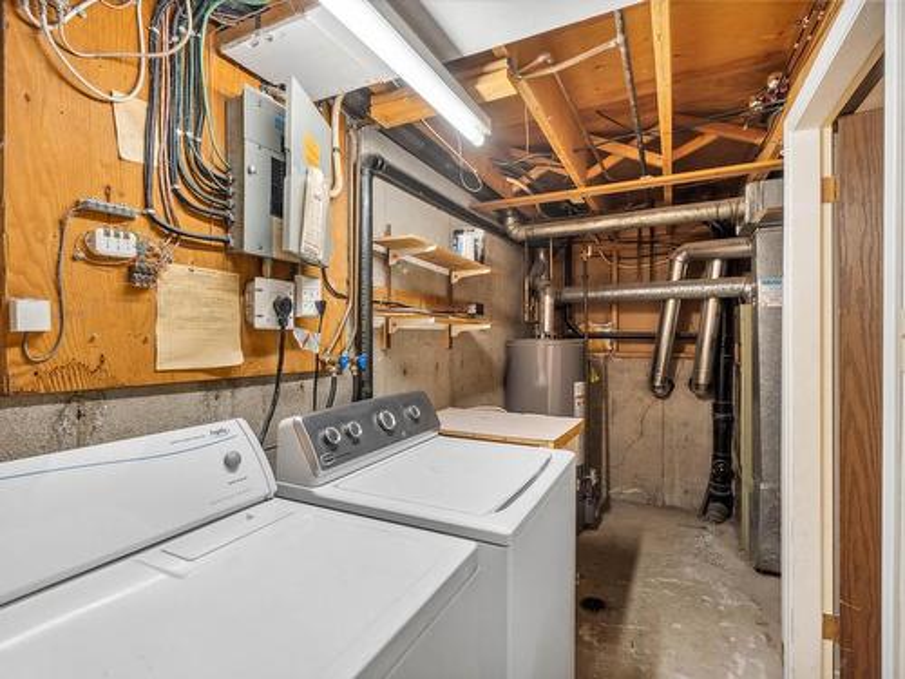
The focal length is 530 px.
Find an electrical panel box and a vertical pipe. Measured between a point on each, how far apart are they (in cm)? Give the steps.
Electrical panel box: at (279, 176), depth ~ 148.0 cm
Vertical pipe: at (366, 283), depth ~ 183.9 cm
Difference across the image ~ 31.6 cm
Depth difference = 183.9 - 148.0 = 35.9 cm
Straight-line distance = sqrt(difference across the image**2 + depth difference**2) = sqrt(31.6**2 + 35.9**2) = 47.8 cm
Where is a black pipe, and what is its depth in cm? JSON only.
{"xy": [723, 424], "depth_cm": 315.8}
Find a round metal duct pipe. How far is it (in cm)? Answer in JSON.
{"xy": [627, 219], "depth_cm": 304.0}
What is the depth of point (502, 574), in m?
1.049
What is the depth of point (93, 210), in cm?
114.1
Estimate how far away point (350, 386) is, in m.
1.836
